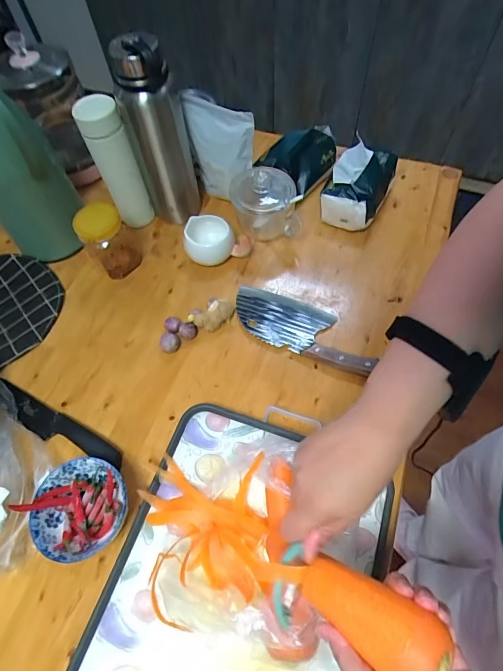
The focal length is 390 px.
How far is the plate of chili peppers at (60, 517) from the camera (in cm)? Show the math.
Edge pixels: (32, 541), (122, 478)
Real size across the view: about 13.4 cm
Size in pixels = sqrt((122 - 32)^2 + (541 - 478)^2) = 110 px
Depth = focal length * real size / size in pixels = 390 * 13.4 / 110 = 47.5 cm
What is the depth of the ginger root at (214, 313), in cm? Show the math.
Edge pixels: (195, 326), (234, 302)
Real size across the view: about 7.0 cm
Size in pixels = sqrt((234 - 195)^2 + (326 - 302)^2) = 46 px
Depth = focal length * real size / size in pixels = 390 * 7.0 / 46 = 59.3 cm
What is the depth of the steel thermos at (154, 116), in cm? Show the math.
Edge pixels: (123, 34), (185, 223)
Real size across the view: about 31.4 cm
Size in pixels = sqrt((185 - 123)^2 + (223 - 34)^2) = 199 px
Depth = focal length * real size / size in pixels = 390 * 31.4 / 199 = 61.5 cm
